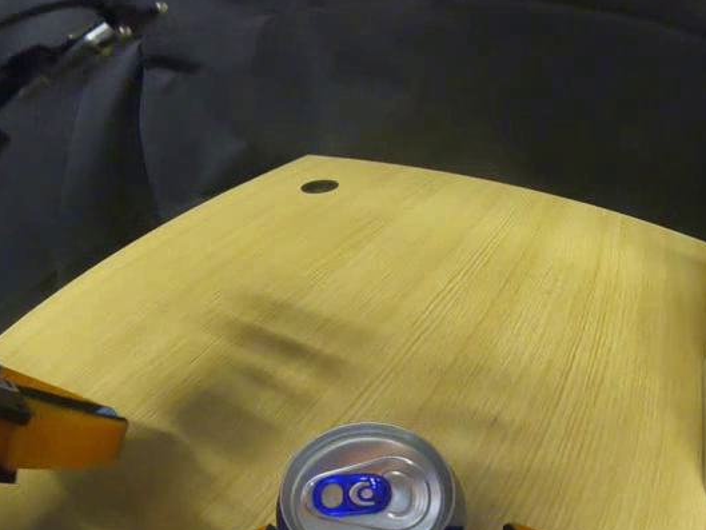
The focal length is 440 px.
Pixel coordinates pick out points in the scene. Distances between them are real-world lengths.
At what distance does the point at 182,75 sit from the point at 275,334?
0.61 metres

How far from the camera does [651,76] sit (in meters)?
0.38

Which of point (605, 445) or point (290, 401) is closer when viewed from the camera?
point (605, 445)

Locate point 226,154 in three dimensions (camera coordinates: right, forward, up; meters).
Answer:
(-0.235, 0.756, 0.244)

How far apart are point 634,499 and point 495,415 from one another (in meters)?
0.13

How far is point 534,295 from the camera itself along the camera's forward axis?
1.297ft

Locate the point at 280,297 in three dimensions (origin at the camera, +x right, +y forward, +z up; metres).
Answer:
(-0.074, 0.432, -0.035)

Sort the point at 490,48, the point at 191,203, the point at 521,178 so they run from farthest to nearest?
the point at 191,203 > the point at 521,178 > the point at 490,48

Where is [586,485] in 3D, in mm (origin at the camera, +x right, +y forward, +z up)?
(154, 213, -156)

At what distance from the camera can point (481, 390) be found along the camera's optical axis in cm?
29.7

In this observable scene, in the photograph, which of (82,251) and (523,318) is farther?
(82,251)

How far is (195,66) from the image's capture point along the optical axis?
0.66m

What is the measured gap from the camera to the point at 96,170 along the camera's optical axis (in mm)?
752

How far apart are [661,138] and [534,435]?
1.519 feet

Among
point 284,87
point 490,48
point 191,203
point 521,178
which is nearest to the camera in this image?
point 490,48

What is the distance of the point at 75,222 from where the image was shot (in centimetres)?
79.8

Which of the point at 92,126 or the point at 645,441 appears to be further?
the point at 92,126

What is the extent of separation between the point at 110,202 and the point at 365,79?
1.891ft

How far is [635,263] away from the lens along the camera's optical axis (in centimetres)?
42.7

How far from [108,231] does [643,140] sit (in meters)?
0.98

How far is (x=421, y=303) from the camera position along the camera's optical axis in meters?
0.40

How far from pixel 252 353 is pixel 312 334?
0.188 feet

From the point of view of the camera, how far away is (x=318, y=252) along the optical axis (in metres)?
0.50
